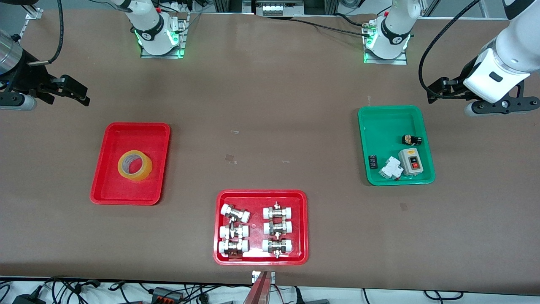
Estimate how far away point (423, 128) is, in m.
1.120
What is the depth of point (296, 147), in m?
1.123
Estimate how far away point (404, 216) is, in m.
1.035
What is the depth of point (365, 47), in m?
1.282
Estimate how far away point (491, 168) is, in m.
1.098
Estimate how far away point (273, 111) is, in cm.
118.0
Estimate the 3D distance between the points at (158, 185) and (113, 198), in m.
0.182
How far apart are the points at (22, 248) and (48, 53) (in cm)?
86.2
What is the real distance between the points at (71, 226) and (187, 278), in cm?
48.1
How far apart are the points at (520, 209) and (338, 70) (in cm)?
89.2
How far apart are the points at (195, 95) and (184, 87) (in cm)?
6.8
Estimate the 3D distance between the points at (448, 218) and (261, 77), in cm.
93.7
